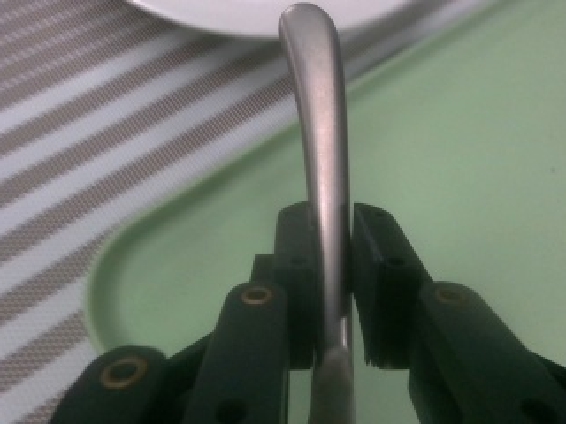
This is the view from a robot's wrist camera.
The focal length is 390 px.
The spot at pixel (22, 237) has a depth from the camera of 161 mm.
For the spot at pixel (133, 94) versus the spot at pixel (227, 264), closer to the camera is the spot at pixel (227, 264).
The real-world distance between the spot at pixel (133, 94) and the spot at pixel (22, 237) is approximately 81 mm.
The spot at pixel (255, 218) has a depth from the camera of 168 mm.
